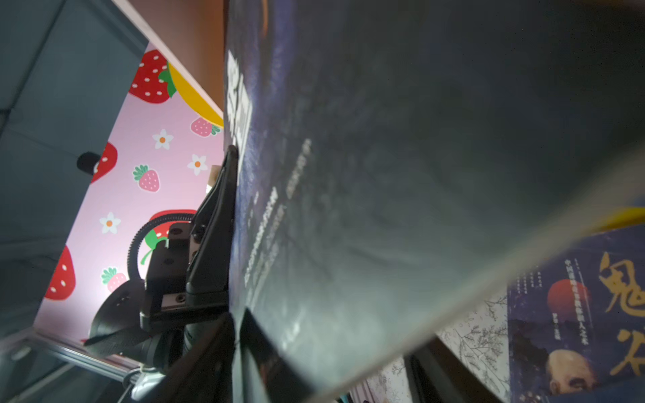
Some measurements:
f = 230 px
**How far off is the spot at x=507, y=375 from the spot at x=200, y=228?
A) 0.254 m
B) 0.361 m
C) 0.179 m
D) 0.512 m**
B

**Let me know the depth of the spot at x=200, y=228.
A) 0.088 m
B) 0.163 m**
B

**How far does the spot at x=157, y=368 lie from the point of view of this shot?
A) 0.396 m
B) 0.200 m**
B

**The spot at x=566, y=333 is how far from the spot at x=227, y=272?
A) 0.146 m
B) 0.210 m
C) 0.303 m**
C

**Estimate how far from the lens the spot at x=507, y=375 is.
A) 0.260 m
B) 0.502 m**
A

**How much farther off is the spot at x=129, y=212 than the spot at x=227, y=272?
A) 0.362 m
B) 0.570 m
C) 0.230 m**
B

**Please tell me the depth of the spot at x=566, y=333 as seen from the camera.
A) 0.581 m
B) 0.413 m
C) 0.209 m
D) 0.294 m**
C

